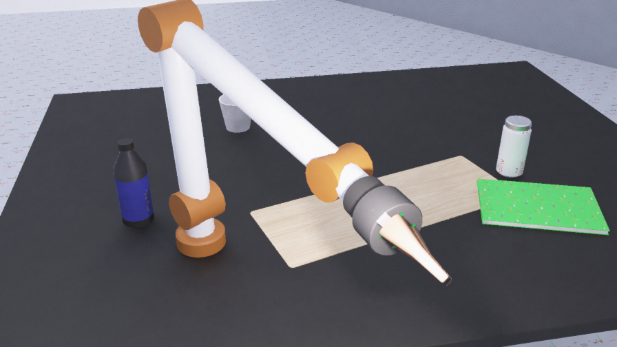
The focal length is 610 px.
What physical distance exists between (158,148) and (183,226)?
18.06 inches

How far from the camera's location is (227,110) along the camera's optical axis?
5.183 feet

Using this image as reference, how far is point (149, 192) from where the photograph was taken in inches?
48.69

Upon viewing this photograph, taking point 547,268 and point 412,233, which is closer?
point 412,233

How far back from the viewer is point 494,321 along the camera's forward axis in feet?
3.319

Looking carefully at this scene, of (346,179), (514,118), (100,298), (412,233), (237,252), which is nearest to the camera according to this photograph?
(412,233)

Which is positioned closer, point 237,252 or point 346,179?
point 346,179

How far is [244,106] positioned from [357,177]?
0.214 metres

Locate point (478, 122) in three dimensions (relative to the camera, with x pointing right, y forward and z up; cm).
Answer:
(46.2, 166.4, 13.7)

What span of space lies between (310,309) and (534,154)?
0.777 meters

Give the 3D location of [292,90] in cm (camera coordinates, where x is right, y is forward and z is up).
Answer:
(-4.9, 186.4, 25.2)

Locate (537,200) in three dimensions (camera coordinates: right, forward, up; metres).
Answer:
(0.487, 1.307, -0.058)

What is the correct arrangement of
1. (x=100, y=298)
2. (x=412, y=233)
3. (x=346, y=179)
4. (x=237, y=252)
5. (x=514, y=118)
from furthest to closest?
(x=514, y=118), (x=237, y=252), (x=100, y=298), (x=346, y=179), (x=412, y=233)

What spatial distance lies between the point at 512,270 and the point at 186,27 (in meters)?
0.716

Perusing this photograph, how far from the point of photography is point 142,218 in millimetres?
1242

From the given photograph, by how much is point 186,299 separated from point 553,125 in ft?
3.618

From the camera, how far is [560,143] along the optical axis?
1558 millimetres

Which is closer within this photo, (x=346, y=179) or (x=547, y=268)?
(x=346, y=179)

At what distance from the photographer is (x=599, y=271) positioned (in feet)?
3.681

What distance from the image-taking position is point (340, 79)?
6.367 feet

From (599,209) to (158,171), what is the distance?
97.7 centimetres

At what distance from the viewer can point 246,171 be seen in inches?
56.70

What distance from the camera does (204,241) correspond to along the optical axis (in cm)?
114.7
